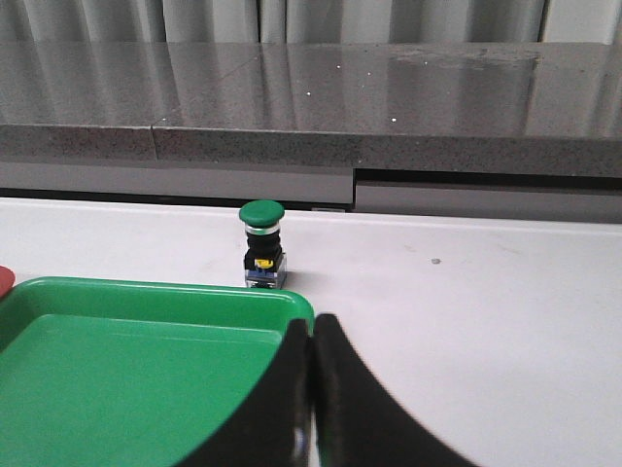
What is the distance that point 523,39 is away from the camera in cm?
102.3

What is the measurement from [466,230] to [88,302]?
371 millimetres

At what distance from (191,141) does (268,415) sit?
1.596 ft

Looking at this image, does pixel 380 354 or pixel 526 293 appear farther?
pixel 526 293

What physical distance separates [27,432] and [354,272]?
0.276 meters

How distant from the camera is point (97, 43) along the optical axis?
41.83 inches

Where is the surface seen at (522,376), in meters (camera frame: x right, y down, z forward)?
(0.149, 0.107, 0.336)

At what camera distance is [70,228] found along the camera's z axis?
53.6 centimetres

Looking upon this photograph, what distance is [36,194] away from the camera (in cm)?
60.7

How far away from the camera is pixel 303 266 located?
46.0 centimetres

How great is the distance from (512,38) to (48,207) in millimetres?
948

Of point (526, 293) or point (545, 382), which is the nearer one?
point (545, 382)

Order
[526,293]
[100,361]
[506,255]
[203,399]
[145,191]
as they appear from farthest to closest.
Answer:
1. [145,191]
2. [506,255]
3. [526,293]
4. [100,361]
5. [203,399]

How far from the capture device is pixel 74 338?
14.79 inches

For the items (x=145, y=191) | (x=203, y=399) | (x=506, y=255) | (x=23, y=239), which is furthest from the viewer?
(x=145, y=191)

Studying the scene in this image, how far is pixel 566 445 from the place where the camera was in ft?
0.946

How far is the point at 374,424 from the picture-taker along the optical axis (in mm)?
70

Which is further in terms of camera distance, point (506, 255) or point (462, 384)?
point (506, 255)

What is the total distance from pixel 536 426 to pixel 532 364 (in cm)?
5.5

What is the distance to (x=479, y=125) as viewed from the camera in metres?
0.511

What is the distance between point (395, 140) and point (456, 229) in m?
0.116

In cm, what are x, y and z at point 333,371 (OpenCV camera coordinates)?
(0.5, 2.7, 8.6)

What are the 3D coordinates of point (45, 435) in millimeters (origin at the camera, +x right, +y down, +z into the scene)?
(-162, 131, 298)
